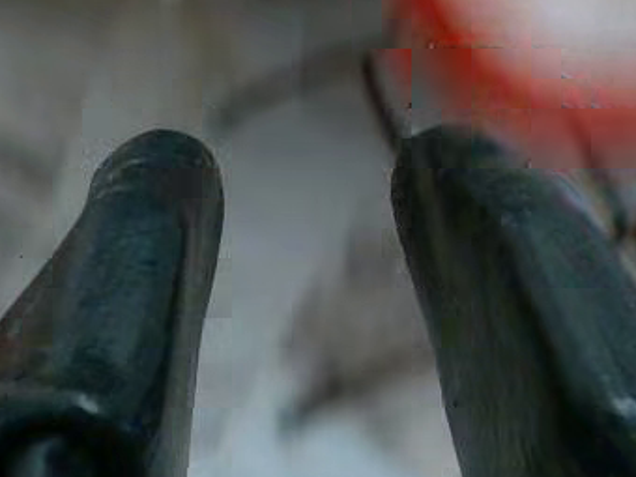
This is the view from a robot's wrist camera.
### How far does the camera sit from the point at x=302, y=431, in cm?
80.3cm

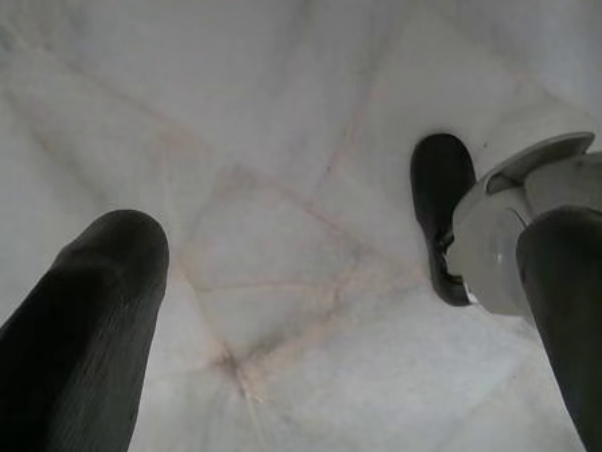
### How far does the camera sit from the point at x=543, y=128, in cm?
57.2cm

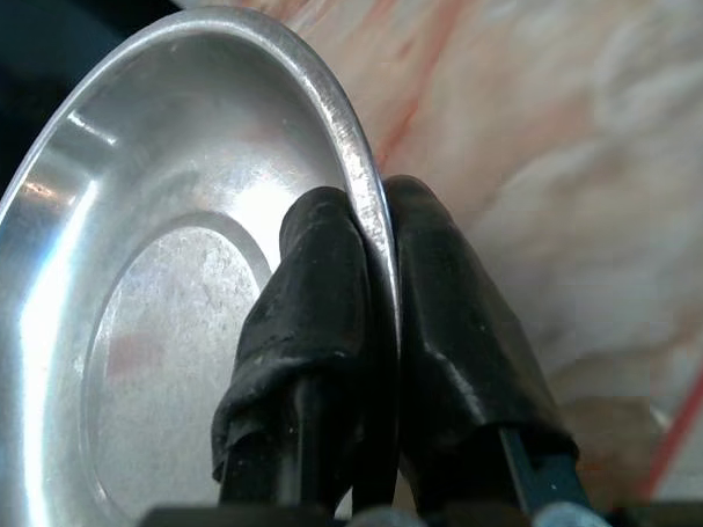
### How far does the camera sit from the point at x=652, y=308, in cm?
13.2cm

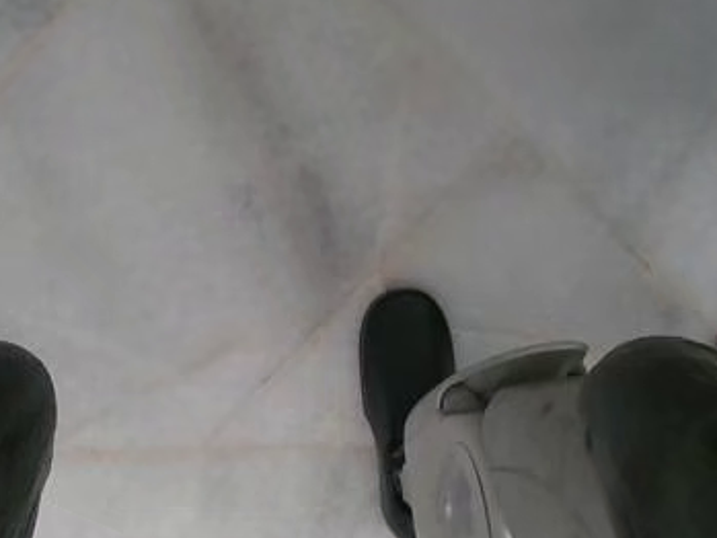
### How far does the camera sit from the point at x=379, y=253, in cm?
60.5cm

